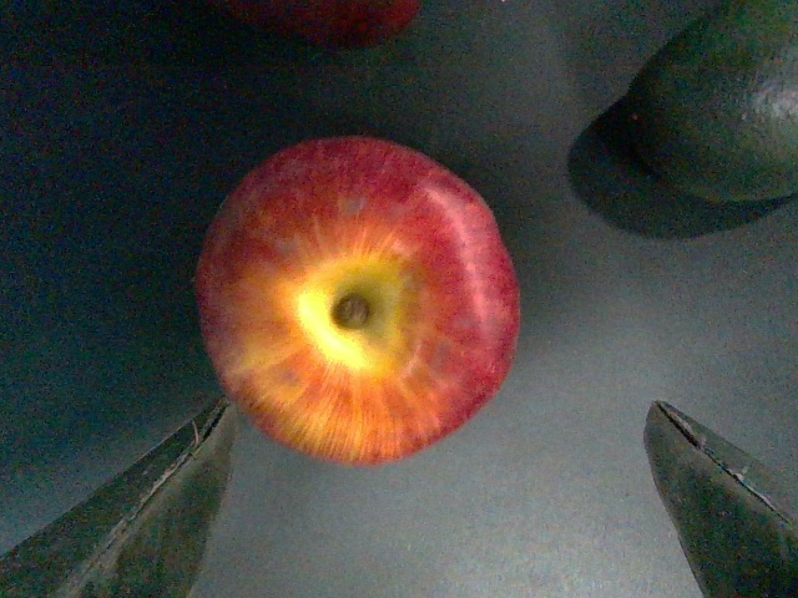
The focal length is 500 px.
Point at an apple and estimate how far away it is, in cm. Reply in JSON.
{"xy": [358, 302], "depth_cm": 10.1}
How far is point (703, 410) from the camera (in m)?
0.171
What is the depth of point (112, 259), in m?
0.174
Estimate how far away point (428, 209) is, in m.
0.102
